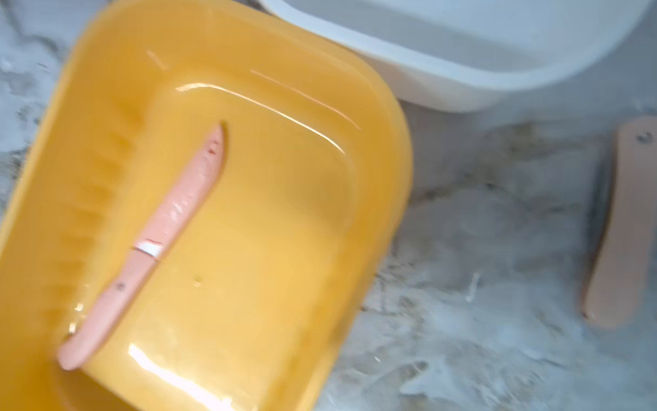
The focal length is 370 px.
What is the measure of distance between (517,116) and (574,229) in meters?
0.06

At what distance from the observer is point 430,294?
0.707 feet

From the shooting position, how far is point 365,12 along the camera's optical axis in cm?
23.1

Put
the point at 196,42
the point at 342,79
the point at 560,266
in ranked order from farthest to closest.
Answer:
the point at 560,266
the point at 196,42
the point at 342,79

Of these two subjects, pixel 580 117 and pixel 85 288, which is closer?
pixel 85 288

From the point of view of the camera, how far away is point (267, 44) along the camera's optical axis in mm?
175

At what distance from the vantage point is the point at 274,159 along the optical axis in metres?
0.22

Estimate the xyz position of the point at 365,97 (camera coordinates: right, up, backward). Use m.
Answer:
(0.013, 0.042, -0.166)

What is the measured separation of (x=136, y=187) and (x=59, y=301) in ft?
0.26

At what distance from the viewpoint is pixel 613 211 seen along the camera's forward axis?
216 mm

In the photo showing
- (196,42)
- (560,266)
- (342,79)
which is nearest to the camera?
(342,79)

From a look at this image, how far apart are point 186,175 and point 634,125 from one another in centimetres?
23.8

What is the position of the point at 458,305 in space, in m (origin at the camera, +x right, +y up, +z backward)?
(0.070, -0.053, -0.215)

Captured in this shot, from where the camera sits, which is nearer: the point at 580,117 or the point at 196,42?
the point at 196,42

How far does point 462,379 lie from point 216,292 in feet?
0.48

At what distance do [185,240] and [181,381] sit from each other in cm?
8.0

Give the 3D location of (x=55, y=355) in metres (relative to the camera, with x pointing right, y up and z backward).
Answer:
(-0.171, -0.087, -0.196)

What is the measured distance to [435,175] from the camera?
223 mm

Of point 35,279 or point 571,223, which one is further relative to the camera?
point 571,223

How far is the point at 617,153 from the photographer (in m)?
0.22

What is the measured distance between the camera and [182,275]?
21.0cm

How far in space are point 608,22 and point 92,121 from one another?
22.7cm

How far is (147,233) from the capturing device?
0.21 metres
